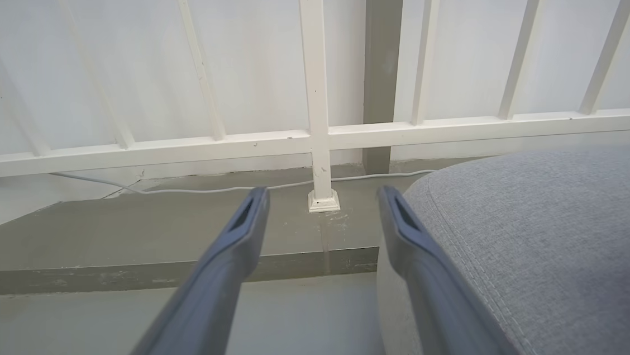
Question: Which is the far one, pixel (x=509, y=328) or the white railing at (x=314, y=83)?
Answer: That's the white railing at (x=314, y=83).

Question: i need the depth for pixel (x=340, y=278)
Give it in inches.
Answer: Somewhere near 22.2 inches.

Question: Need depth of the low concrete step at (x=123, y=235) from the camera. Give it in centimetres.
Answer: Depth: 60.5 centimetres.

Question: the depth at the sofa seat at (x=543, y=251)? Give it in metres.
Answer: Close to 0.178 metres.

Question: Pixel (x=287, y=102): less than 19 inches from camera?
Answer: no

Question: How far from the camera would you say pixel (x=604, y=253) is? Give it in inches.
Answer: Somewhere near 6.5 inches.

